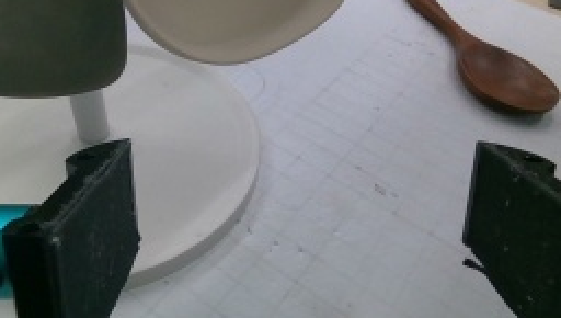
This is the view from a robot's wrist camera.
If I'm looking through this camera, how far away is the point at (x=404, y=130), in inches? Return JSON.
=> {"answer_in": 14}
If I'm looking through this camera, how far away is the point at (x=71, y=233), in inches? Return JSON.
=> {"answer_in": 3}
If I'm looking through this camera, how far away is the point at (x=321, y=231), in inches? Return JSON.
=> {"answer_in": 11}
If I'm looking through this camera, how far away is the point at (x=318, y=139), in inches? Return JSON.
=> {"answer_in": 13}
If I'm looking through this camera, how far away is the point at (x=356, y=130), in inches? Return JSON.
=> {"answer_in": 14}
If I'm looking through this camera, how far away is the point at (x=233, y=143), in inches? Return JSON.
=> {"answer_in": 12}
